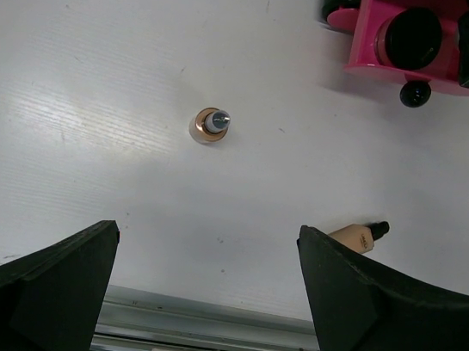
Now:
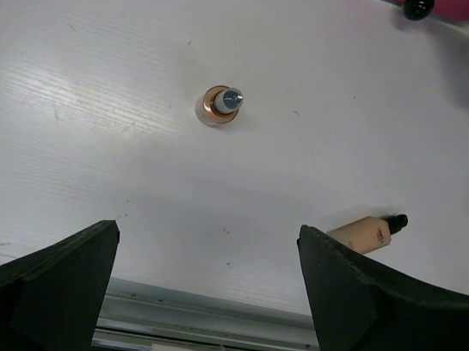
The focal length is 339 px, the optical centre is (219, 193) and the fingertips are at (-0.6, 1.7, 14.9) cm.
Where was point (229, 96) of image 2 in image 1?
[217, 117]
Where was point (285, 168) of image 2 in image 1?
[273, 180]
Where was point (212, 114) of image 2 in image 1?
[204, 133]
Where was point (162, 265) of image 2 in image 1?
[160, 274]
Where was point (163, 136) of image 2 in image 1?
[160, 154]
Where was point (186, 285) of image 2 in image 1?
[183, 292]
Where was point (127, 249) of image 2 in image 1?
[128, 258]
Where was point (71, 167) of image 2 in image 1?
[76, 183]
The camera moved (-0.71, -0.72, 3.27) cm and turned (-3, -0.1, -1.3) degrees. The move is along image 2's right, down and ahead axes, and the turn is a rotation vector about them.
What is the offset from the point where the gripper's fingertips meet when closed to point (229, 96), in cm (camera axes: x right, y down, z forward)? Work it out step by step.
In image 1: (217, 117)
Lens distortion: small
With the camera's turn undone = (217, 117) rotated by (3, 0.1, 1.3) degrees = (220, 98)
Disparity in x = 220 − 229 = -9 px, too small to triangulate
Depth by eye ≈ 28.4 cm
Right of the camera = (x − centre x) × depth / focal length = (229 − 219) × 28.4 / 339 = 0.8 cm
Down from the camera = (y − centre y) × depth / focal length = (96 − 193) × 28.4 / 339 = -8.1 cm
Offset = (right, down, depth) − fingertips = (0.8, -8.1, 28.4) − (-0.6, 1.7, 14.9) = (1.4, -9.8, 13.5) cm
Between the fingers? no
